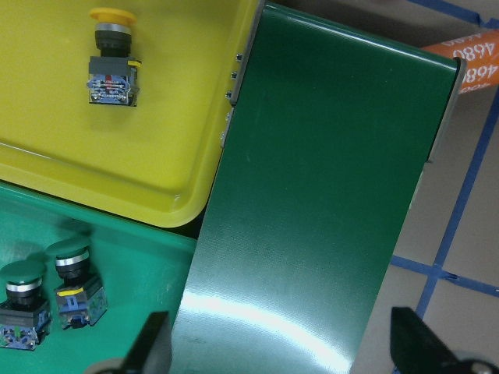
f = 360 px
How far forward along the tool axis does the yellow tray at (141, 163) sit relative to the gripper's fingertips in cm? Answer in JSON. Answer: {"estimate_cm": 19}
How far forward along the tool axis does the green-capped button at (68, 248) sit relative to the gripper's fingertips in cm? Answer in JSON. Answer: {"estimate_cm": 16}
How far forward along the tool axis does the green tray at (141, 260) sit relative to the gripper's fingertips in cm? Answer in JSON. Answer: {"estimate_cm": 19}
Horizontal and vertical move so the jaws point at the yellow tray at (141, 163) in cm? Answer in JSON. Positive means right and down. Answer: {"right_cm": -12, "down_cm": -6}
Left or right: which way must the jaws travel to line up with the green tray at (141, 260)? Answer in JSON. Answer: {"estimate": "left"}
